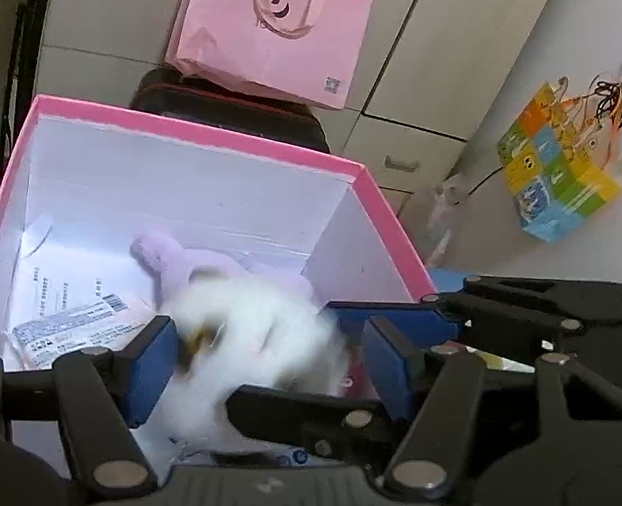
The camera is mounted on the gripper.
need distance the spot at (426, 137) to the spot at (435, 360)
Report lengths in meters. 1.198 meters
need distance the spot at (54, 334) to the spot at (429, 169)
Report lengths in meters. 1.185 meters
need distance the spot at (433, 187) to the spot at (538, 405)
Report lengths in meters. 1.310 meters
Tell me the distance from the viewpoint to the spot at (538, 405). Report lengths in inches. 3.2 inches
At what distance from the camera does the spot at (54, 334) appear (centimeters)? 25.5 centimeters
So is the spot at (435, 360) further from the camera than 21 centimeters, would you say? No
